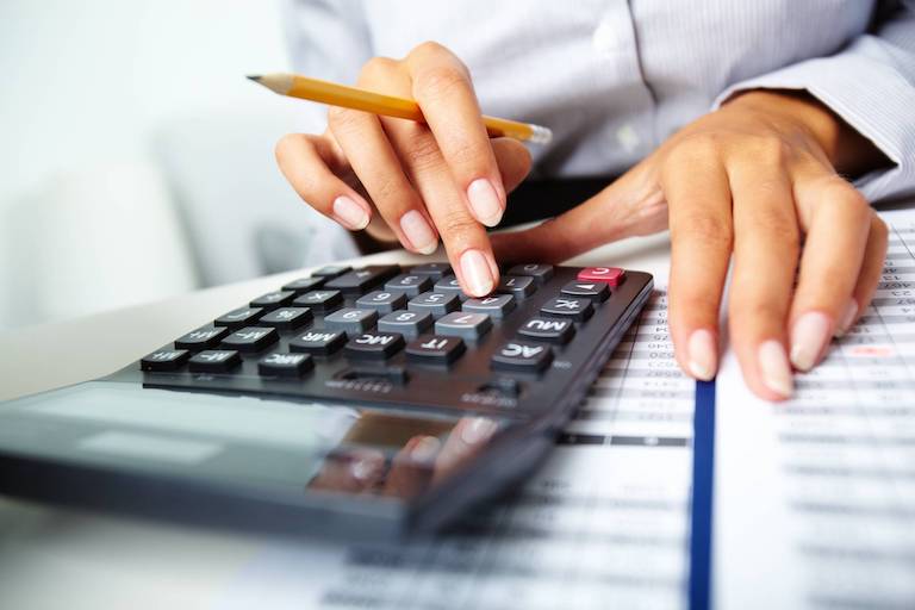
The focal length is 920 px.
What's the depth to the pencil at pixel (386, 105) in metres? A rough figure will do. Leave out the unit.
0.43
